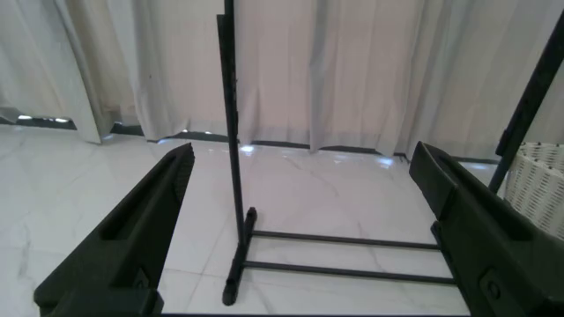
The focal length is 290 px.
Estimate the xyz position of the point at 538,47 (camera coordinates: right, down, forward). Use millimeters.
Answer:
(1125, -494, 1246)

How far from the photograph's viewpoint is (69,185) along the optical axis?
1308mm

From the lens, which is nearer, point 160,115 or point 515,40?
point 515,40

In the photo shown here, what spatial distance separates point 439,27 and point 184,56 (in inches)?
48.26

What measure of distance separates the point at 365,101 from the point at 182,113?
1041 millimetres

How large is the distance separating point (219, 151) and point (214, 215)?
1.711 feet

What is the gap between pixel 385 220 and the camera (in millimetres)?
1153

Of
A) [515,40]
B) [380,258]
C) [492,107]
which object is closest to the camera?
[380,258]

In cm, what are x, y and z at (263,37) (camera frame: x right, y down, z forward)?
(-8.4, -60.0, 139.8)

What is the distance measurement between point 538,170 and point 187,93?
1531 millimetres

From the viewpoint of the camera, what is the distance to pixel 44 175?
1.371 meters

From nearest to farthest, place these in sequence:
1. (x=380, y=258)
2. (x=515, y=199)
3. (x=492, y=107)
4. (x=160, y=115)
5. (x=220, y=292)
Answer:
(x=515, y=199) < (x=220, y=292) < (x=380, y=258) < (x=492, y=107) < (x=160, y=115)

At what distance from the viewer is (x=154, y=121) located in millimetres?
1639

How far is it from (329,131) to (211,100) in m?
0.678

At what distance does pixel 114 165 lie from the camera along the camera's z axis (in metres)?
1.465

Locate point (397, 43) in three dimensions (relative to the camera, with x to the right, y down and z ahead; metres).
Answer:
(0.547, -0.545, 1.333)

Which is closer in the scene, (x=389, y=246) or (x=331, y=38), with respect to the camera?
(x=389, y=246)

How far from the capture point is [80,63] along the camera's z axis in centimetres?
148.3

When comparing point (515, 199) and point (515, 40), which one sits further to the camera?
point (515, 40)

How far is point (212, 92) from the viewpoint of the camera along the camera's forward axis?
5.167 feet

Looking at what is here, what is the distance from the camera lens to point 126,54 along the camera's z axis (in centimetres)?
142.3

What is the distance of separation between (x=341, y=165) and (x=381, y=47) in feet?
1.989

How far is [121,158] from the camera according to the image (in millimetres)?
1516
